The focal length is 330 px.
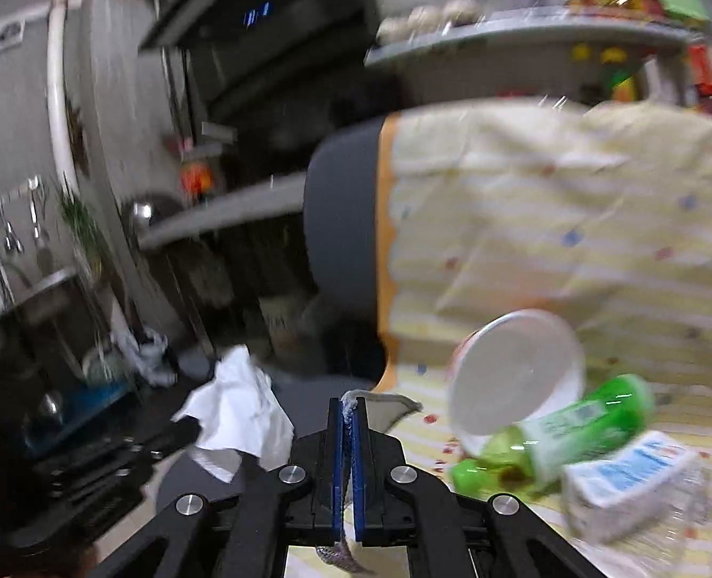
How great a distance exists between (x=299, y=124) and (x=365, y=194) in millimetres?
447

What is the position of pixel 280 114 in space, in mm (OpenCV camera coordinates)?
(-174, -424, 698)

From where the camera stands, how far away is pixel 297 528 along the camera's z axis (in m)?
0.06

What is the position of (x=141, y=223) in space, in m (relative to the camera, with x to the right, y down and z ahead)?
(-1.000, -0.341, 1.299)

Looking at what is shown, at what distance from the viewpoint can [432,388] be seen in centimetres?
40.8

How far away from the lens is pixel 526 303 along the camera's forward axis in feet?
1.00

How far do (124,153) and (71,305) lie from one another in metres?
0.80

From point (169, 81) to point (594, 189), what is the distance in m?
1.79

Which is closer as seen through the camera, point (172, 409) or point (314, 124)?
point (314, 124)

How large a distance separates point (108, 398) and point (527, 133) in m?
1.75

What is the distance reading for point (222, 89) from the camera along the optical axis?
1123 mm

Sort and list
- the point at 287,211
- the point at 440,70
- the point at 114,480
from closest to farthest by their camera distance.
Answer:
the point at 114,480, the point at 287,211, the point at 440,70

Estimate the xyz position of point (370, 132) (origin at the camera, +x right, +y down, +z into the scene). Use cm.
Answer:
(2.1, -21.7, 41.8)

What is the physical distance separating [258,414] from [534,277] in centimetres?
28.0

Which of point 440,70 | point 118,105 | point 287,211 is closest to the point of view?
point 287,211

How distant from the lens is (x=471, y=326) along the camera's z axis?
36.4cm

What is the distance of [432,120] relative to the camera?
0.36 m

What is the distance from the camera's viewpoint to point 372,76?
795 mm

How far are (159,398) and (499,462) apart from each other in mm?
1521

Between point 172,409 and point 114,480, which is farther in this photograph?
point 172,409

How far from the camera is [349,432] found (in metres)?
0.11

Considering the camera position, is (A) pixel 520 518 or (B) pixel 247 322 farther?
(B) pixel 247 322

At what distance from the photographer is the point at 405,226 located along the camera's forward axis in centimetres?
39.3
